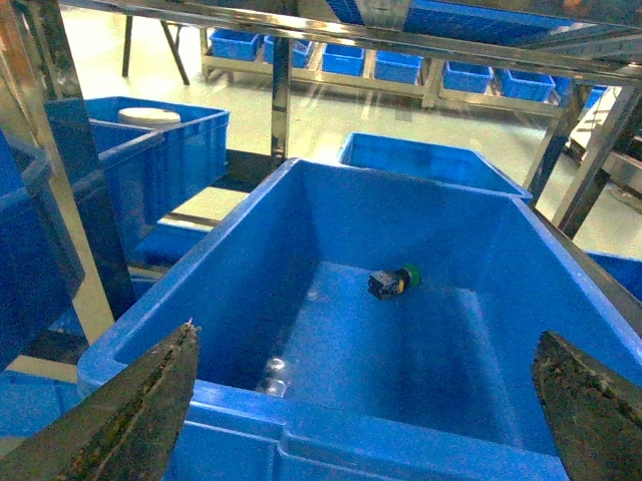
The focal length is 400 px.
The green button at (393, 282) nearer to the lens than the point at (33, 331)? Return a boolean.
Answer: False
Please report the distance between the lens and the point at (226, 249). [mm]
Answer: That's 364mm.
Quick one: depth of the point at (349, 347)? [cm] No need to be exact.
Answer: Close to 51cm.
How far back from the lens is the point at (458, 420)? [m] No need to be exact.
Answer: 0.43m.
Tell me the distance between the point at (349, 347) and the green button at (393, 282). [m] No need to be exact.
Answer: Roughly 0.14m.
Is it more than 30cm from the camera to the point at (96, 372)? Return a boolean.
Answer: False
